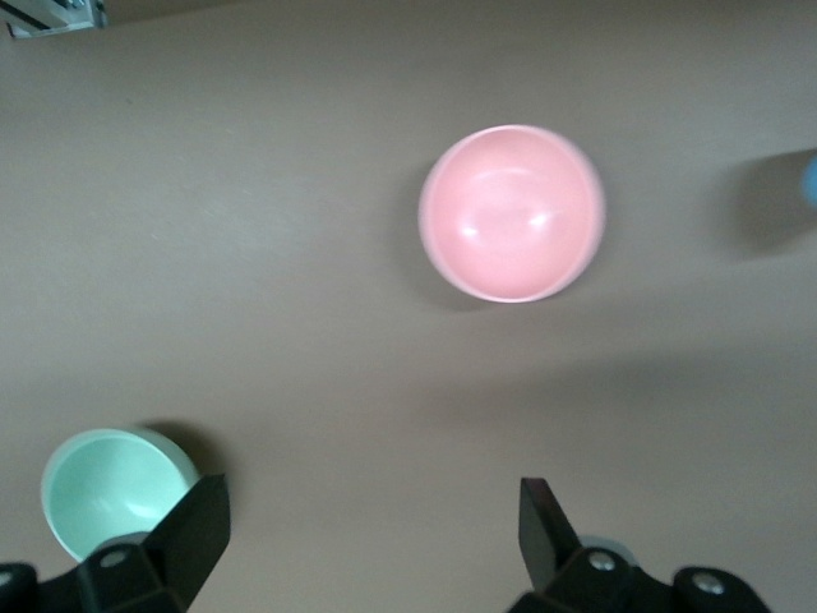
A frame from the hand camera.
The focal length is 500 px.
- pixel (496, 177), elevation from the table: 2 cm.
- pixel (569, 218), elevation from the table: 3 cm.
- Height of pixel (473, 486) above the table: 0 cm.
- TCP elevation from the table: 29 cm.
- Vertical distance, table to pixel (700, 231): 0 cm.
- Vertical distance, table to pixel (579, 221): 4 cm.
